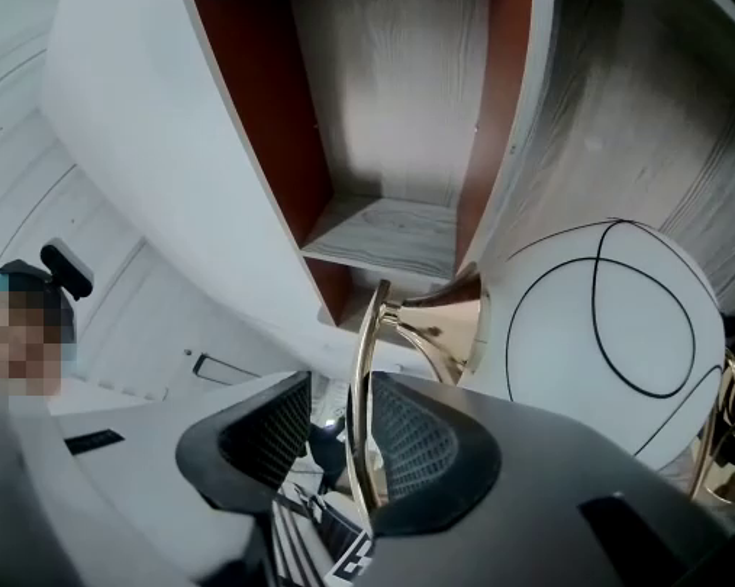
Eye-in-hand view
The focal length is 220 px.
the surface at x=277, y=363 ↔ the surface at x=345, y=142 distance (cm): 317
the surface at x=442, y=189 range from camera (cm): 27
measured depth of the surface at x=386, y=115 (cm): 20
